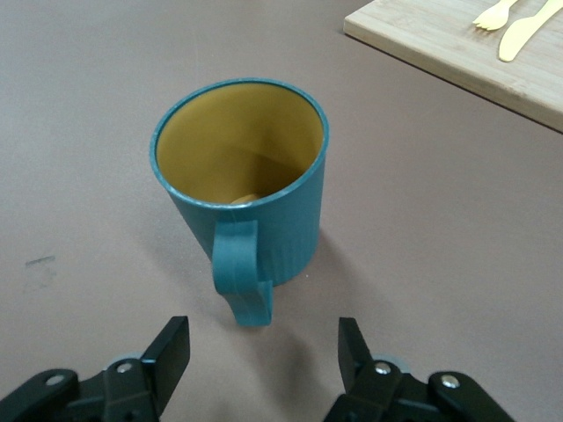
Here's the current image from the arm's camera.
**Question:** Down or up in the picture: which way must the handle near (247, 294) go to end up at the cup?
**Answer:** Up.

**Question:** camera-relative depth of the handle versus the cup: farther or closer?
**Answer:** Closer.

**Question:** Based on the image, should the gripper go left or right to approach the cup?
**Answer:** Left.

